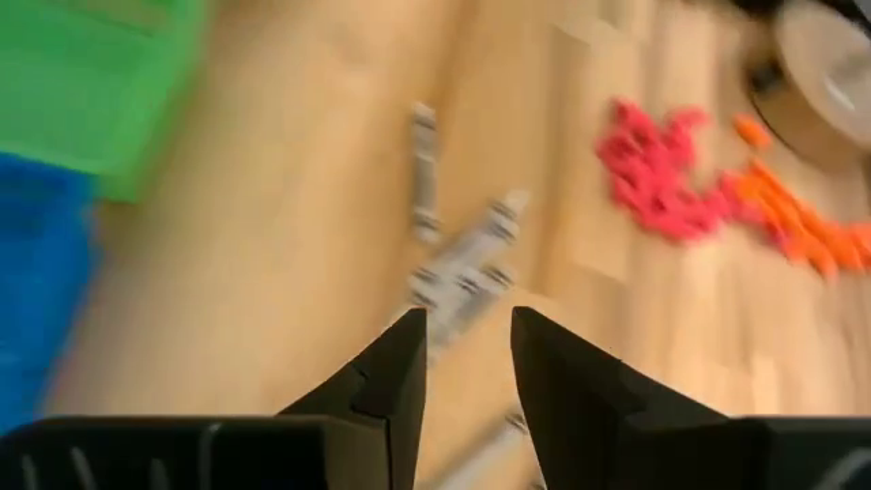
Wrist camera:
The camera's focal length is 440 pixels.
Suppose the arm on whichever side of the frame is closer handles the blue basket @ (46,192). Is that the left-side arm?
Yes.
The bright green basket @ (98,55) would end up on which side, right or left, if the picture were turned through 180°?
Right.
